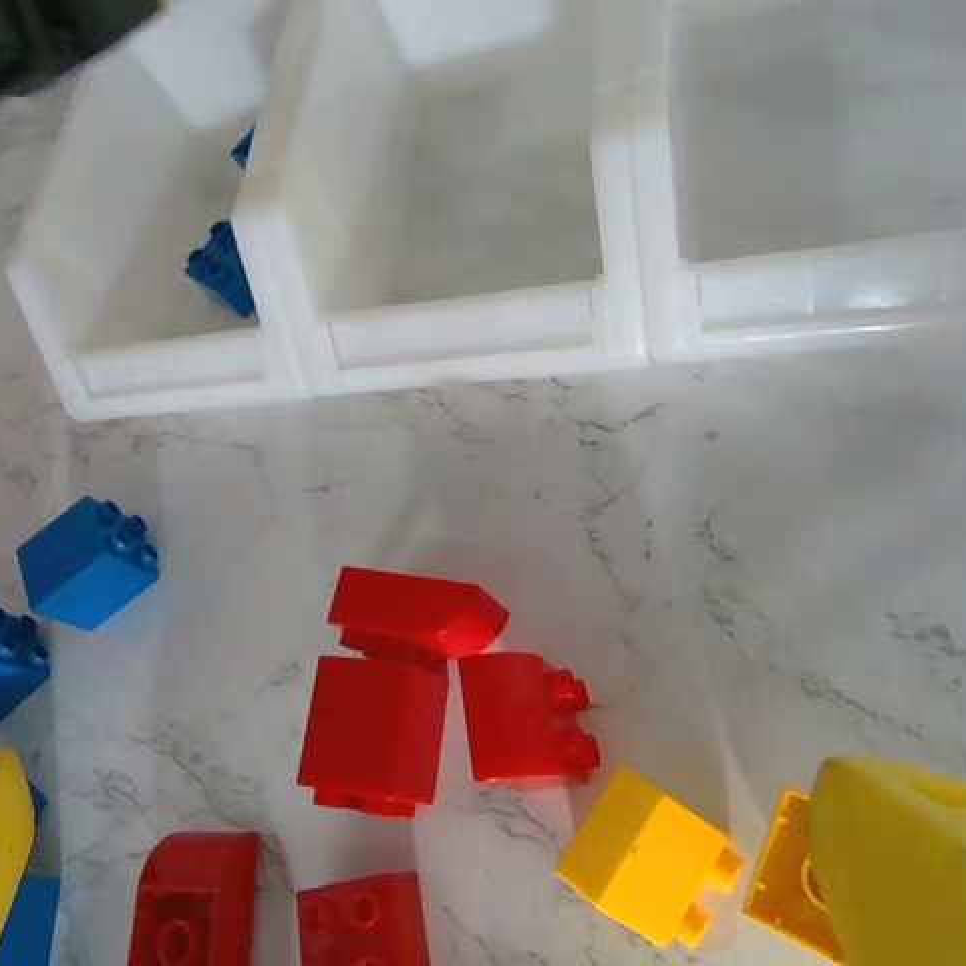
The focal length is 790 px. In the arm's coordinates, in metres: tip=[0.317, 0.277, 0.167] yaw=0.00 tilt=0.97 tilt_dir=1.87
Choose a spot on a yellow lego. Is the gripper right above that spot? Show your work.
Yellow lego: at (647, 856)
Going straight down, the gripper lands at: (618, 848)
Gap right in the image ≈ 0.006 m
Gap up in the image ≈ -0.001 m
Image right, in the arm's axes = (cos(yaw), sin(yaw)) = (cos(0.00), sin(0.00)) = (1.000, 0.000)
Image up, in the arm's axes = (-sin(yaw), cos(yaw)) = (0.000, 1.000)
Move = gap right × image right + gap up × image up = 0.006 × (1.000, 0.000) + (-0.001) × (0.000, 1.000) = (0.006, -0.001) m
Goal = tip + move = (0.317, 0.277) + (0.006, -0.001) = (0.323, 0.276) m
Length of the move = √(0.006² + (-0.001)²) = 0.006 m
Lined up (within 0.02 m)? 0.006 < 0.02, so yes
